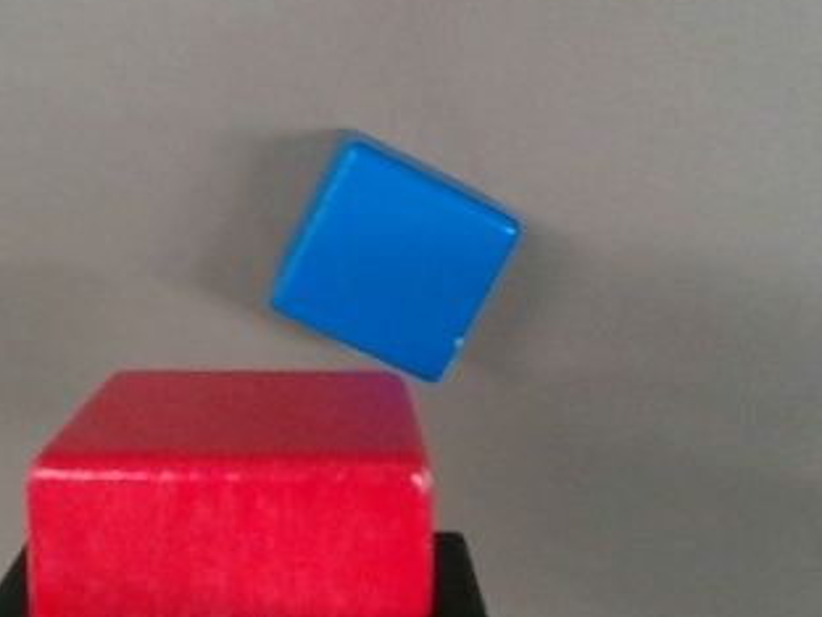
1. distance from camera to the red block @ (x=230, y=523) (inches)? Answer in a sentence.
From where the picture was taken, the red block @ (x=230, y=523) is about 4.9in away.
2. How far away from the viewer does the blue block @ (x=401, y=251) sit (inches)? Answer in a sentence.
The blue block @ (x=401, y=251) appears at a camera distance of 10.4in.
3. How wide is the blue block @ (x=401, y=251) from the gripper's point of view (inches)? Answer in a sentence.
The blue block @ (x=401, y=251) has a width of 2.0in.
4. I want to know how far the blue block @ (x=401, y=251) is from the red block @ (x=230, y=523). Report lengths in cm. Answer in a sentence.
Measured in 3D, the distance from the blue block @ (x=401, y=251) to the red block @ (x=230, y=523) is 14.6cm.
